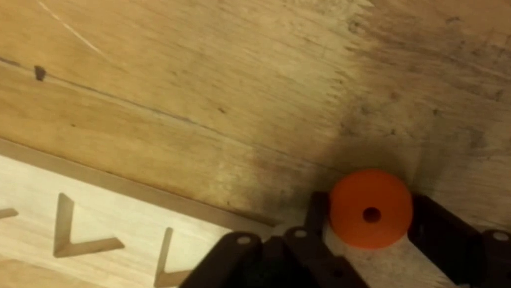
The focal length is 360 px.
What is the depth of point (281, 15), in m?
0.14
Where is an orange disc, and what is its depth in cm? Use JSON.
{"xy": [369, 195], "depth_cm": 15.3}
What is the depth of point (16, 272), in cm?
19.2
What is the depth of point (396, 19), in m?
0.14
